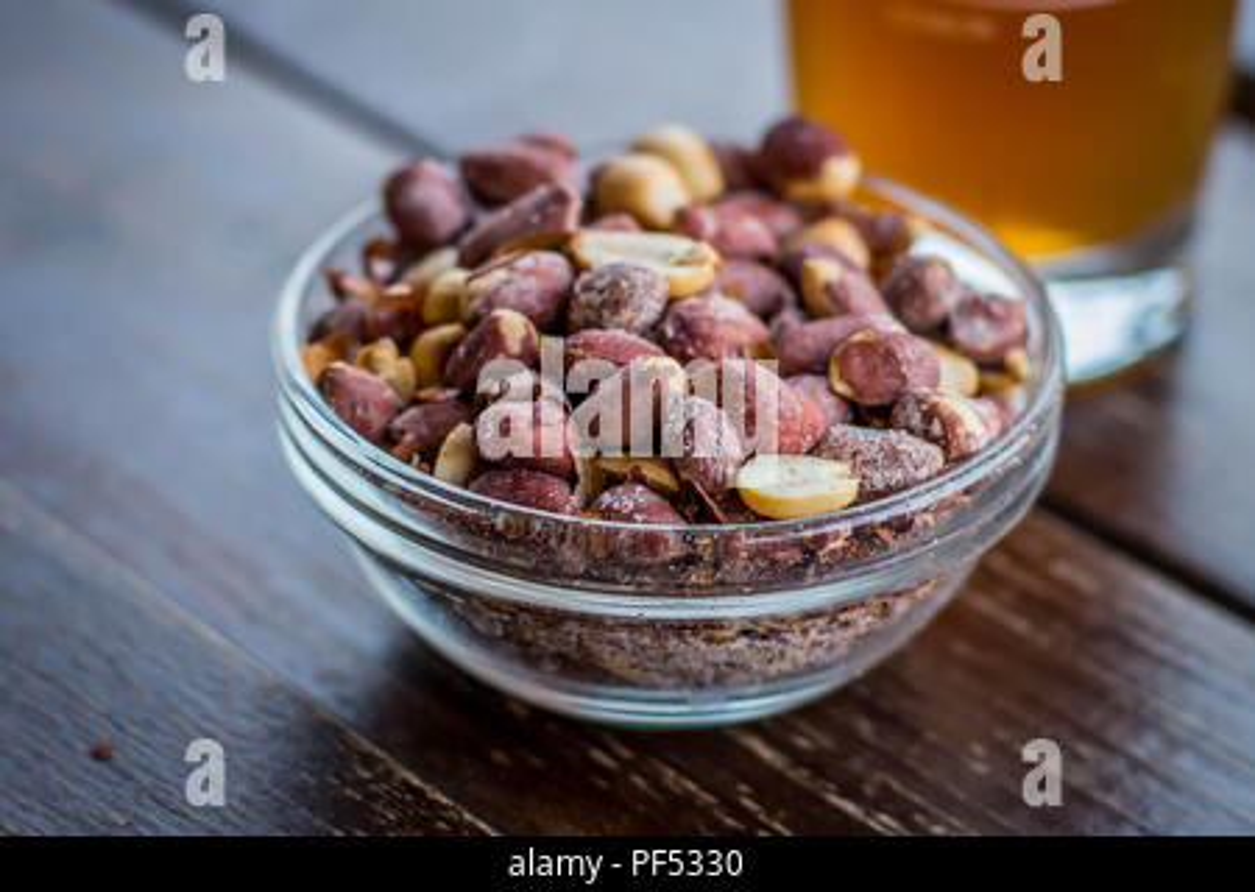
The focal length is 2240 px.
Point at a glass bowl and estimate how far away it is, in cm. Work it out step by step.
Pixel: (667, 578)
Endpoints: (355, 550), (1024, 511)
Apparent size = sqrt((1024 - 355)^2 + (550 - 511)^2) = 670 px
Physical size: about 7.8 cm
Depth = focal length * physical size / apparent size = 2240 * 7.8 / 670 = 26.1 cm
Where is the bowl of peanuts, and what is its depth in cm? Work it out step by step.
Pixel: (667, 413)
Endpoints: (283, 402), (1058, 430)
Apparent size = sqrt((1058 - 283)^2 + (430 - 402)^2) = 776 px
Physical size: about 9.3 cm
Depth = focal length * physical size / apparent size = 2240 * 9.3 / 776 = 26.8 cm
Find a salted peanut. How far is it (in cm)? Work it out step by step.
Pixel: (651, 255)
Endpoints: (573, 241), (715, 268)
Apparent size = sqrt((715 - 573)^2 + (268 - 241)^2) = 145 px
Physical size: about 1.8 cm
Depth = focal length * physical size / apparent size = 2240 * 1.8 / 145 = 27.8 cm
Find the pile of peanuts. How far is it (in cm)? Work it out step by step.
Pixel: (665, 330)
Endpoints: (324, 313), (1027, 358)
Apparent size = sqrt((1027 - 324)^2 + (358 - 313)^2) = 704 px
Physical size: about 8.7 cm
Depth = focal length * physical size / apparent size = 2240 * 8.7 / 704 = 27.7 cm
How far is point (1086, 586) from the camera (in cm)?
30.6
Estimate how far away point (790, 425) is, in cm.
26.0
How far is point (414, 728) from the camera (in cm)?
28.3
